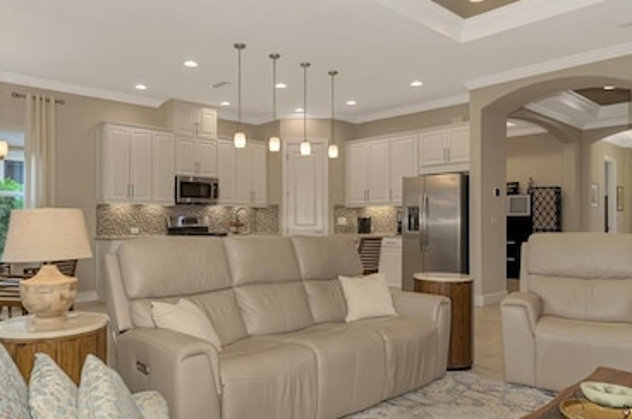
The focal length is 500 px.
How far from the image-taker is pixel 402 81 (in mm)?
6412

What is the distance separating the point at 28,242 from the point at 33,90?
4.59 metres

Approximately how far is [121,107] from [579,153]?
7784 mm

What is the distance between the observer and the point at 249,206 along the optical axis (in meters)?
8.16

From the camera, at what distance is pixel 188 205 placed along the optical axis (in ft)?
24.2

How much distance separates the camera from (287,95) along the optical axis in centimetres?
695

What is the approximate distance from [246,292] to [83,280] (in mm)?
4139

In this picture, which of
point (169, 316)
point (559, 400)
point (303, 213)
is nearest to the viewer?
point (559, 400)

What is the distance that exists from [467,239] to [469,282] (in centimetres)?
310

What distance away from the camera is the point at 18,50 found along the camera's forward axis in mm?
4880

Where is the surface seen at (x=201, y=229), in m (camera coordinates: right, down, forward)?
(-1.73, 0.29, 7.34)

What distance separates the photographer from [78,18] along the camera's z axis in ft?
13.6

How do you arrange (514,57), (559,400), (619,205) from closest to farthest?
(559,400), (514,57), (619,205)

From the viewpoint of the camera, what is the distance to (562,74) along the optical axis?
225 inches

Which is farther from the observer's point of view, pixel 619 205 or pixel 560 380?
pixel 619 205

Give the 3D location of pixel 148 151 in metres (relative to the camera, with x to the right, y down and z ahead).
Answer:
(-2.31, -0.79, 6.64)

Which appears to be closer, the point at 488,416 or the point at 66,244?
the point at 66,244

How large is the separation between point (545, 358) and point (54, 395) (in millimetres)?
3066

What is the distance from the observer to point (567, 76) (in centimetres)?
571

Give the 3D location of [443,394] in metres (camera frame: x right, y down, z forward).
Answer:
(0.80, 1.18, 3.26)

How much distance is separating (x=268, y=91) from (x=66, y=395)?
595 cm

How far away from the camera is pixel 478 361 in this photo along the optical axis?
4043 mm

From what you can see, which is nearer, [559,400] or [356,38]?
[559,400]
